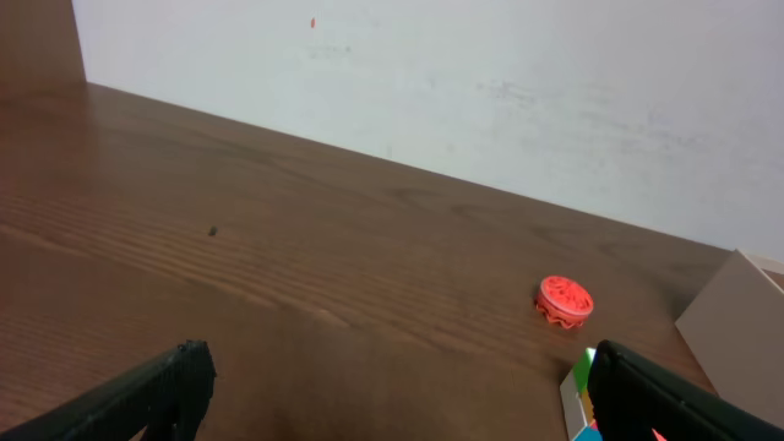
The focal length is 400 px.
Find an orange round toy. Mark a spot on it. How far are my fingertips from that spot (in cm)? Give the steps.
Where the fingertips would meet: at (391, 362), depth ≈ 9.5 cm
Orange round toy: at (565, 301), depth ≈ 37.6 cm
Ahead = object depth - fingertip depth = 37.6 - 9.5 = 28.1 cm
Right of the fingertips ≈ 16.2 cm
Down from the fingertips ≈ 4.2 cm
Distance = sqrt(ahead^2 + right^2 + down^2) = sqrt(28.1^2 + 16.2^2 + 4.2^2) = 32.7 cm
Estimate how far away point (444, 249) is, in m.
0.447
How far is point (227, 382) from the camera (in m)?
0.261
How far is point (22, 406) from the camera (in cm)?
22.3
